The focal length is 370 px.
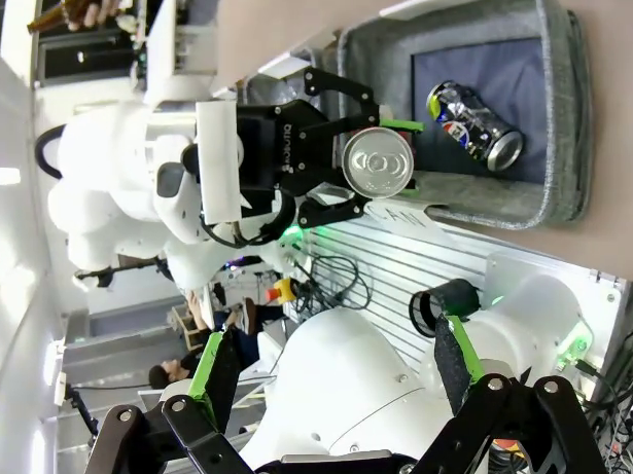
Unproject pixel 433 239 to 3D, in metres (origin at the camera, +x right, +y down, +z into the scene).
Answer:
(0.213, 0.003, 0.657)

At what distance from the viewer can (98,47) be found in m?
3.810

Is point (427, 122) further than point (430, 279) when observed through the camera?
No

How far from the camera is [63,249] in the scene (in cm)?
433.3

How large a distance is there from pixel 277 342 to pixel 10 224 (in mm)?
3509

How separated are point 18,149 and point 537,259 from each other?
4.843 m

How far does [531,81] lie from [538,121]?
4.5 centimetres

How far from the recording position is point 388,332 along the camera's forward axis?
0.821 metres

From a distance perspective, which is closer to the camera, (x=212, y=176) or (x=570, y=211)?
(x=212, y=176)

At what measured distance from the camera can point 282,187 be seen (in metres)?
0.299

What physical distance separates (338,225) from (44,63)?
4929 mm

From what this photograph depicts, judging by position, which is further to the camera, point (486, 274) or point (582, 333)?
point (486, 274)

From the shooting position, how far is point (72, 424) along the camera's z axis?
8.594 feet

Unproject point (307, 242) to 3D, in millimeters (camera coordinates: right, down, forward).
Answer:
(-26, 14, 1053)

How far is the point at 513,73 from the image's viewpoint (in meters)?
0.343

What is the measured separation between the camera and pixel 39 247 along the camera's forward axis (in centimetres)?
390.9

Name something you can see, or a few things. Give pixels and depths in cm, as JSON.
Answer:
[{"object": "basket", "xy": [568, 116], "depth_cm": 25.6}, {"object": "Pepsi can", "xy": [471, 120], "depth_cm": 36.6}, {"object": "red can", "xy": [376, 160], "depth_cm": 27.9}]

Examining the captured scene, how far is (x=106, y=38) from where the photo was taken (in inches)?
150.14
